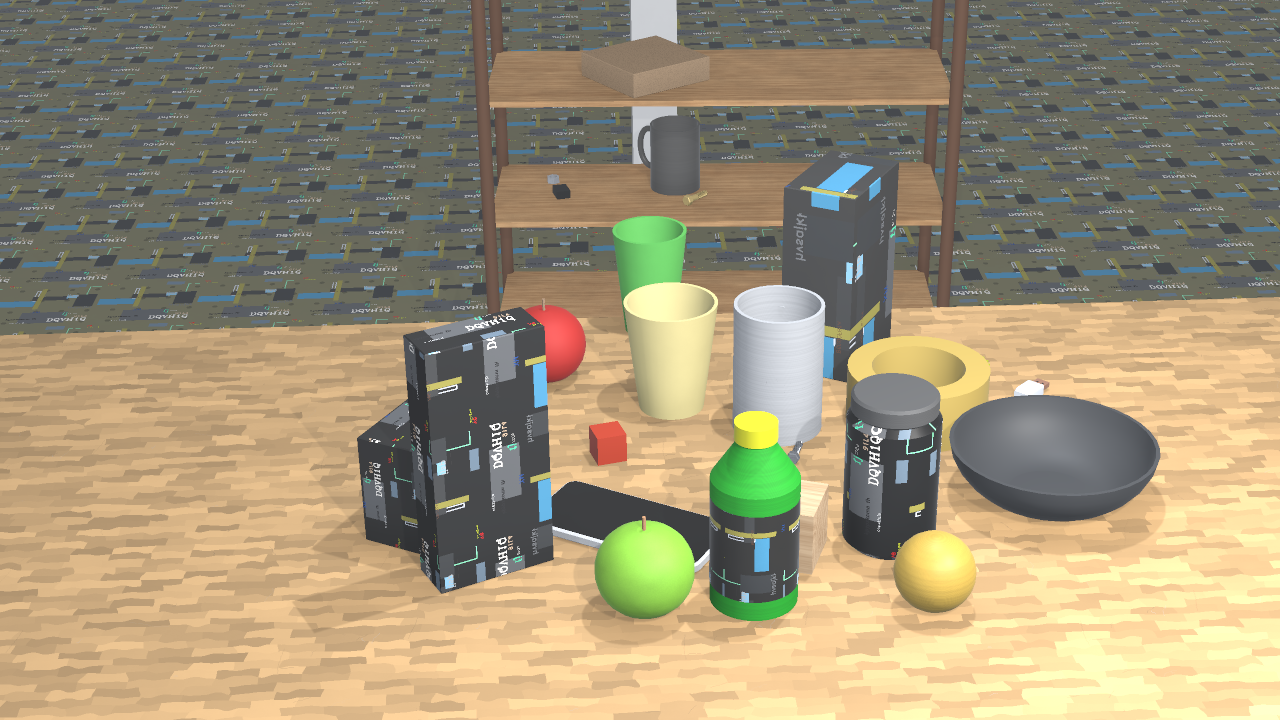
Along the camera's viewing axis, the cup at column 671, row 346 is 1.5 metres out.
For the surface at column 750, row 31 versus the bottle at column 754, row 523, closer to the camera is the bottle at column 754, row 523.
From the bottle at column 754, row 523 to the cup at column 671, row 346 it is 0.3 metres.
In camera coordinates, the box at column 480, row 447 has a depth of 1.3 metres.
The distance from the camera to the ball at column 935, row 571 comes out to 1.3 metres.
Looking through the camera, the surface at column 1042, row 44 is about 5.3 metres away.
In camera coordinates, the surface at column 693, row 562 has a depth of 1.3 metres.
